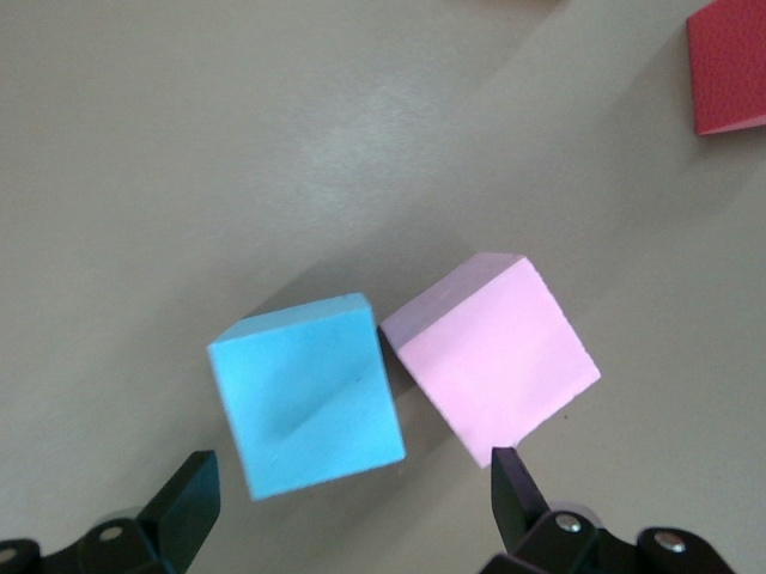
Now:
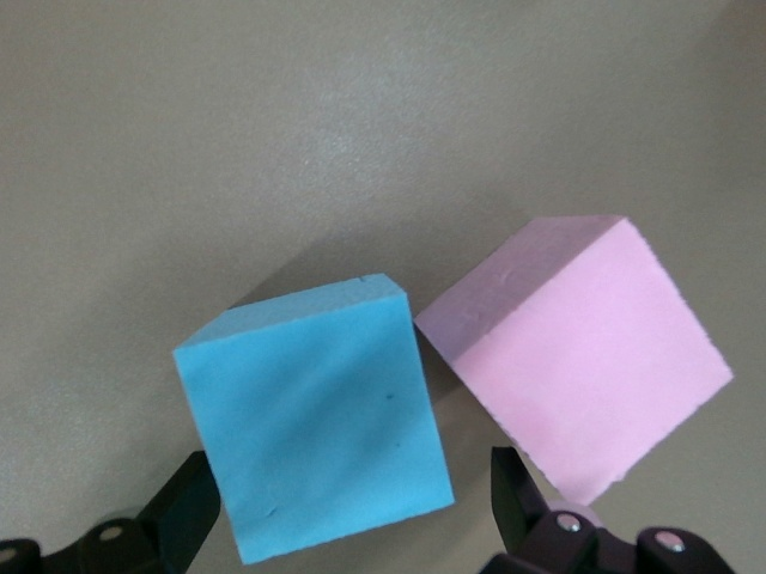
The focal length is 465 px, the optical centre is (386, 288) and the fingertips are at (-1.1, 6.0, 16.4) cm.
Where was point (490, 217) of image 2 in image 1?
[443, 250]
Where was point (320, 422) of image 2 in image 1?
[310, 395]
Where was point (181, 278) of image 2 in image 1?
[208, 294]
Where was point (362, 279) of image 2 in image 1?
[344, 296]
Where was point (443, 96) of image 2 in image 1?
[407, 159]
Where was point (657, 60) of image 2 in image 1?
[571, 132]
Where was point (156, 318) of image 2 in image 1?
[189, 324]
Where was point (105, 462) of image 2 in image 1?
[145, 436]
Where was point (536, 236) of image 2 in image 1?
[474, 265]
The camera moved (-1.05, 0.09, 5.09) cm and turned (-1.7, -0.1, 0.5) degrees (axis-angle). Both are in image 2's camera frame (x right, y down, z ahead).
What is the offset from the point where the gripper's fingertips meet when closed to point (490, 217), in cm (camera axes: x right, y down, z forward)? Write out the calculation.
In image 1: (443, 250)
Lens distortion: small
Corrected for the turn = (443, 250) rotated by (1.7, 0.1, -0.5) degrees = (444, 236)
Parallax in x = 444 - 490 = -46 px
Pixels from centre = 444 - 386 = 58 px
Depth = (focal length * move right - pixels from centre * move ahead) / parallax = (465 * (-1.05) - 58 * 5.09) / (-46) = (-488.25 - 295.22) / (-46) = -783.47 / (-46) = 17.0 cm
Right of the camera = (x - centre x) * depth / focal length = (490 - 386) * 17.0 / 465 = 3.8 cm
Down from the camera = (y - centre y) * depth / focal length = (217 - 288) * 17.0 / 465 = -2.6 cm
Offset = (right, down, depth) - fingertips = (3.8, -2.6, 17.0) - (-1.1, 6.0, 16.4) = (4.9, -8.6, 0.6) cm
Between the fingers? no
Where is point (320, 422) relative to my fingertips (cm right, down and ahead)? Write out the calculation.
In image 1: (310, 395)
Lens distortion: small
Corrected for the turn = (310, 395) rotated by (1.7, 0.1, -0.5) degrees = (312, 381)
Parallax in y = 381 - 422 = -41 px
Pixels from centre = 381 - 288 = 93 px
Depth = (focal length * move down - pixels from centre * move ahead) / parallax = (465 * 0.09 - 93 * 5.09) / (-41) = (41.85 - 473.37) / (-41) = -431.52 / (-41) = 10.5 cm
Right of the camera = (x - centre x) * depth / focal length = (320 - 386) * 10.5 / 465 = -1.5 cm
Down from the camera = (y - centre y) * depth / focal length = (422 - 288) * 10.5 / 465 = 3.0 cm
Offset = (right, down, depth) - fingertips = (-1.5, 3.0, 10.5) - (-1.1, 6.0, 16.4) = (-0.4, -3.0, -5.9) cm
Between the fingers? no
